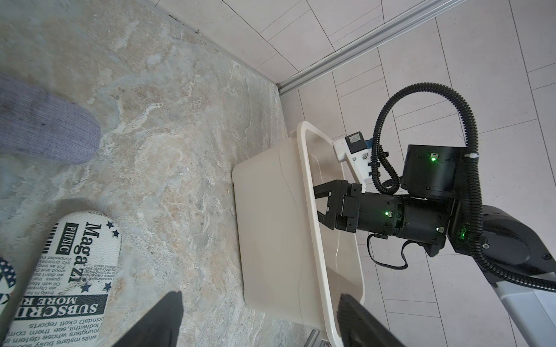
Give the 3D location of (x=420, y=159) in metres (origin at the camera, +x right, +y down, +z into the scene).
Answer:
(0.186, -0.017, 0.287)

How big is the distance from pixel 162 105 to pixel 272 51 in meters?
0.371

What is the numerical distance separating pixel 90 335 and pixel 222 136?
327mm

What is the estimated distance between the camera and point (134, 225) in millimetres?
244

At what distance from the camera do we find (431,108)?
1.883 feet

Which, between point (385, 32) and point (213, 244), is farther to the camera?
point (385, 32)

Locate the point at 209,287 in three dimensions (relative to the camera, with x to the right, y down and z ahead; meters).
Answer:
(-0.110, 0.170, 0.315)

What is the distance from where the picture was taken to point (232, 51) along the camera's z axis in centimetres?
53.0

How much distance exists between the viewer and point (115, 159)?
243mm

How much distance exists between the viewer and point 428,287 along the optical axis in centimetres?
58.8

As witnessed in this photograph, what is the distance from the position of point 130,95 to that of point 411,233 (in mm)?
430

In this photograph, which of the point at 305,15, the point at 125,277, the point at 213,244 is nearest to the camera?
the point at 125,277

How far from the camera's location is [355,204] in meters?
0.309

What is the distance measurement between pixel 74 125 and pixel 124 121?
0.250 ft

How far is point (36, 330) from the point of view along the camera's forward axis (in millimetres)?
141

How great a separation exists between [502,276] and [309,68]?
0.634 metres

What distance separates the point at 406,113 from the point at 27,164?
735 mm

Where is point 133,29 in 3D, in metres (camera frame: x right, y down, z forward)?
(-0.219, -0.204, 0.302)

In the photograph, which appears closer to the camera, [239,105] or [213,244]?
[213,244]

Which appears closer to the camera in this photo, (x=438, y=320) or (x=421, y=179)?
(x=421, y=179)

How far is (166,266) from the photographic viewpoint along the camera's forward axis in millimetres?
266

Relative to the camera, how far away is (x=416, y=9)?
558 millimetres

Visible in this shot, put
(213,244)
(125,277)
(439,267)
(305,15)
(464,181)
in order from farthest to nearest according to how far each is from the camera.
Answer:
1. (439,267)
2. (305,15)
3. (213,244)
4. (464,181)
5. (125,277)
